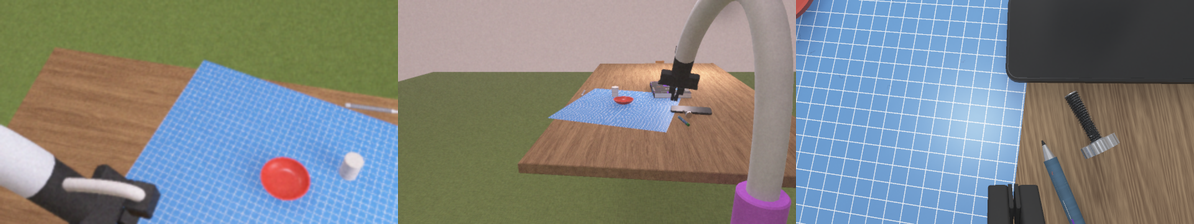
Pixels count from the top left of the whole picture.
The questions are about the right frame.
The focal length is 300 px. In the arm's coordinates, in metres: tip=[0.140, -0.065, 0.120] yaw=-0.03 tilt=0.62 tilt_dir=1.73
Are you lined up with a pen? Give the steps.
Pen: pixel (1061, 187)
Spot straight below the gripper: (1019, 184)
Offset right in the image ≈ 0.028 m
Offset up in the image ≈ -0.001 m
Image right, in the arm's axes = (cos(yaw), sin(yaw)) = (cos(-0.03), sin(-0.03)) = (1.000, -0.030)
Image up, in the arm's axes = (-sin(yaw), cos(yaw)) = (0.030, 1.000)
Move = offset right × image right + offset up × image up = 0.028 × (1.000, -0.030) + (-0.001) × (0.030, 1.000) = (0.028, -0.002) m
New position = tip + move = (0.140, -0.065) + (0.028, -0.002) = (0.168, -0.067) m
Distance to move = √(0.028² + (-0.002)²) = 0.028 m
Lined up (within 0.02 m)? 0.028 ≥ 0.02, so no
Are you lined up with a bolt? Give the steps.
Bolt: pixel (1090, 129)
Spot straight below the gripper: (1019, 184)
Offset right in the image ≈ 0.047 m
Offset up in the image ≈ 0.036 m
Image right, in the arm's axes = (cos(yaw), sin(yaw)) = (cos(-0.03), sin(-0.03)) = (1.000, -0.030)
Image up, in the arm's axes = (-sin(yaw), cos(yaw)) = (0.030, 1.000)
Move = offset right × image right + offset up × image up = 0.047 × (1.000, -0.030) + 0.036 × (0.030, 1.000) = (0.048, 0.035) m
New position = tip + move = (0.140, -0.065) + (0.048, 0.035) = (0.188, -0.030) m
Distance to move = √(0.048² + 0.035²) = 0.059 m
Lined up (within 0.02 m)? 0.059 ≥ 0.02, so no
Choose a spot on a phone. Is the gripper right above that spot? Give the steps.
Phone: pixel (1100, 41)
Spot straight below the gripper: (1019, 184)
Offset right in the image ≈ 0.058 m
Offset up in the image ≈ 0.098 m
Image right, in the arm's axes = (cos(yaw), sin(yaw)) = (cos(-0.03), sin(-0.03)) = (1.000, -0.030)
Image up, in the arm's axes = (-sin(yaw), cos(yaw)) = (0.030, 1.000)
Move = offset right × image right + offset up × image up = 0.058 × (1.000, -0.030) + 0.098 × (0.030, 1.000) = (0.061, 0.096) m
New position = tip + move = (0.140, -0.065) + (0.061, 0.096) = (0.201, 0.031) m
Distance to move = √(0.061² + 0.096²) = 0.114 m
Lined up (within 0.02 m)? 0.114 ≥ 0.02, so no
